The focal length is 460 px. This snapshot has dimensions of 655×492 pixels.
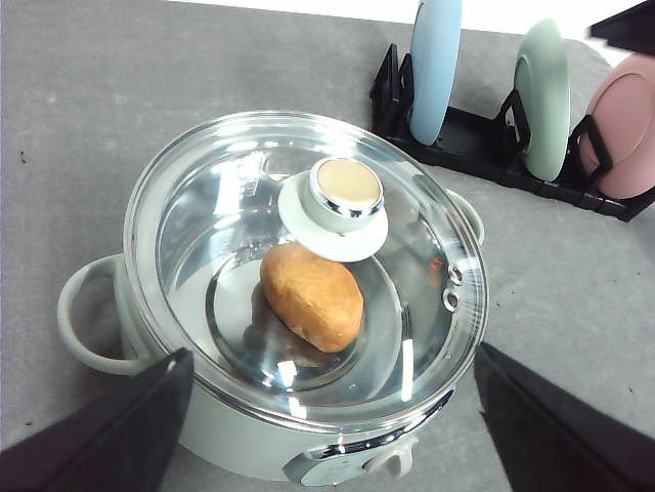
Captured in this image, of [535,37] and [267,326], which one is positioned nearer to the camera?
[267,326]

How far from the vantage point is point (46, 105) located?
49.3 cm

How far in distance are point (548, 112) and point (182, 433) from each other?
514 mm

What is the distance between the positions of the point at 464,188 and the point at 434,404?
1.321 feet

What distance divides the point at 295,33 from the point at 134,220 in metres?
0.54

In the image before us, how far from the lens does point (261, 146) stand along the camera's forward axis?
36.4 centimetres

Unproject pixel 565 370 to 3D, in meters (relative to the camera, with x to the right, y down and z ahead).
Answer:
(0.238, 0.133, 0.496)

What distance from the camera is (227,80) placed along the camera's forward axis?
0.60 m

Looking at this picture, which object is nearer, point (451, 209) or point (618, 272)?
point (451, 209)

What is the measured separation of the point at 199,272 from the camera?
372 mm

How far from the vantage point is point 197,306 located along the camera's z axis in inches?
14.15

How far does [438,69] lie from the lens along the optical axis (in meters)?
0.49

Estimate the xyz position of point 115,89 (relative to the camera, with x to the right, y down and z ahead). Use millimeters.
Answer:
(-258, -178, 534)

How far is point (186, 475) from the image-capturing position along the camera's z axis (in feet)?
1.10

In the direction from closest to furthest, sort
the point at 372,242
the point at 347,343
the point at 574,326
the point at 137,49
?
the point at 372,242 < the point at 347,343 < the point at 574,326 < the point at 137,49

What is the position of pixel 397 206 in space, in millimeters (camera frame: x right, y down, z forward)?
(48, -33, 394)

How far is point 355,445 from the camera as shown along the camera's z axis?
26.1 centimetres

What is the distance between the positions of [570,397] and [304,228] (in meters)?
0.19

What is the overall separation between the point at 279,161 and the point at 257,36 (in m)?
0.39

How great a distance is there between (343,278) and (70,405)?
21.9 centimetres

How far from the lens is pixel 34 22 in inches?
22.07

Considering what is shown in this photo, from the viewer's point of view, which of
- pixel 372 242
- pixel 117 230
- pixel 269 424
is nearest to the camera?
pixel 269 424

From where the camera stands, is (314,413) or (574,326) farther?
(574,326)
